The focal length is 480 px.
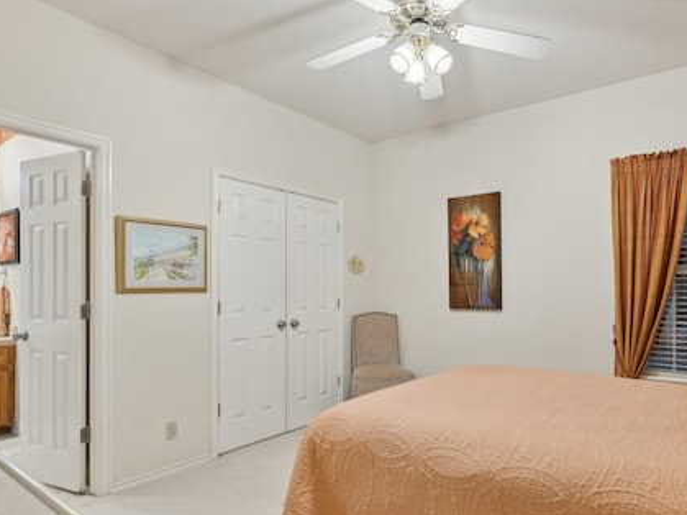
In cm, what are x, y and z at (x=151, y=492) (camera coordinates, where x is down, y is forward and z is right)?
(140, 295, -112)

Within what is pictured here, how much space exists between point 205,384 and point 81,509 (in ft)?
3.18

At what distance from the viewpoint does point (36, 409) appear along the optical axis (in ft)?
10.8

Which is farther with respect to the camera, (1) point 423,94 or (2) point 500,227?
(2) point 500,227

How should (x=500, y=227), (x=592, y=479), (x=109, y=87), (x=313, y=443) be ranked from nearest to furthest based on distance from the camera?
(x=592, y=479) < (x=313, y=443) < (x=109, y=87) < (x=500, y=227)

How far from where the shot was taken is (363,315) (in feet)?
15.2

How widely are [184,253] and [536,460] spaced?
274 centimetres

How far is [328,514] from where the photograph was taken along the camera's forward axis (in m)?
1.72

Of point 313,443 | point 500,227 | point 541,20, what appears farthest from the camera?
point 500,227

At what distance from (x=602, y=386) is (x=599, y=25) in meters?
2.04

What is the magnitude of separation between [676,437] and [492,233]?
2.70 m

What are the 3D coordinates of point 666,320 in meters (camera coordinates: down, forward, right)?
(0.45, 3.07, 2.29)

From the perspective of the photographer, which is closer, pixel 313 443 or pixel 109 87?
pixel 313 443

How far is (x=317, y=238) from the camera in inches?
173

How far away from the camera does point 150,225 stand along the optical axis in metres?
3.25

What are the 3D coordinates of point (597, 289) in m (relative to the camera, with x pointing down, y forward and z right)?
(0.24, 3.35, 1.92)

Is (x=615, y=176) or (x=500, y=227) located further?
(x=500, y=227)

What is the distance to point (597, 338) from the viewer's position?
3333mm

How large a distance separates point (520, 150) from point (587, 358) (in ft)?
5.83

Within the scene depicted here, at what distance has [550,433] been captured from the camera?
4.69ft

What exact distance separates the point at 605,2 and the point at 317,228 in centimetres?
278

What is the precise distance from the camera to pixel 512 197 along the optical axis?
12.7 ft

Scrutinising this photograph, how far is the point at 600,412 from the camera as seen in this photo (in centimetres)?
171
